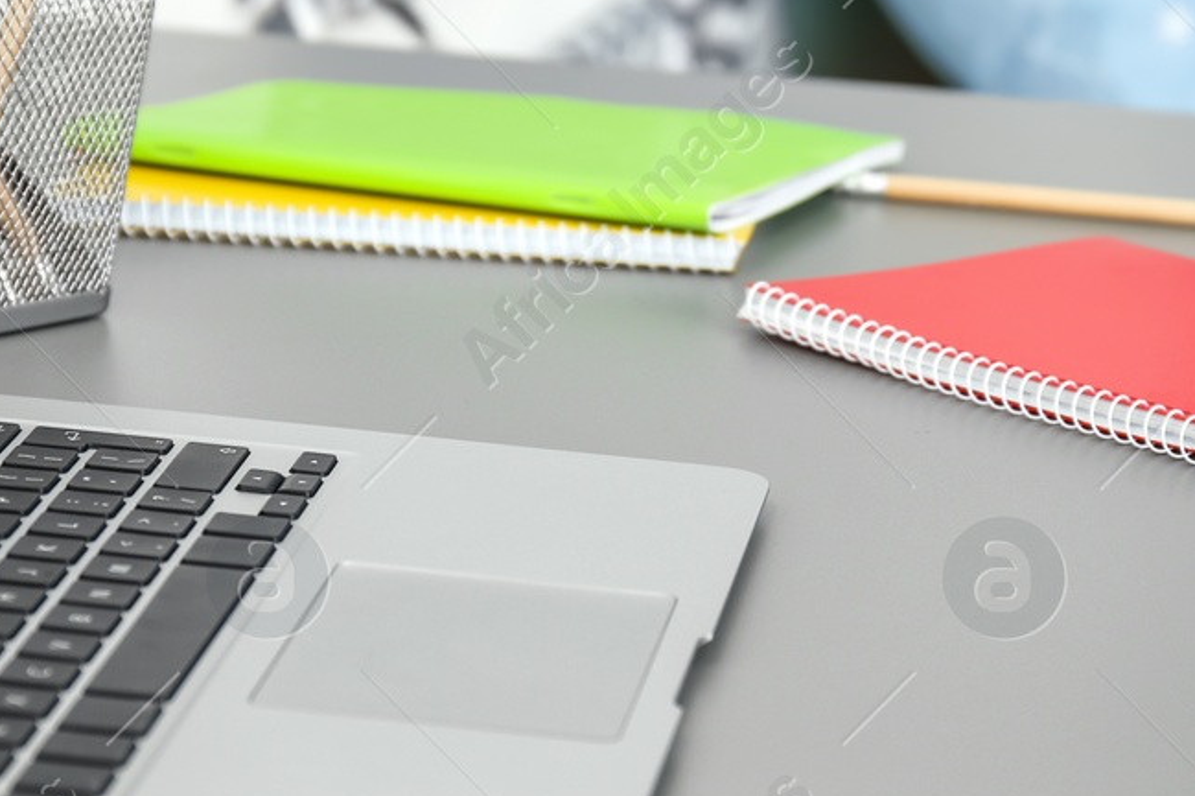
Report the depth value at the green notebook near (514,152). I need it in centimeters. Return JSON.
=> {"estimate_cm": 99.1}
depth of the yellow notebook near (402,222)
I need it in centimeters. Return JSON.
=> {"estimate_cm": 96.1}
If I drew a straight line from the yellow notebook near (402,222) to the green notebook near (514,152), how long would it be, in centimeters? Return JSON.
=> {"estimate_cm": 4.5}
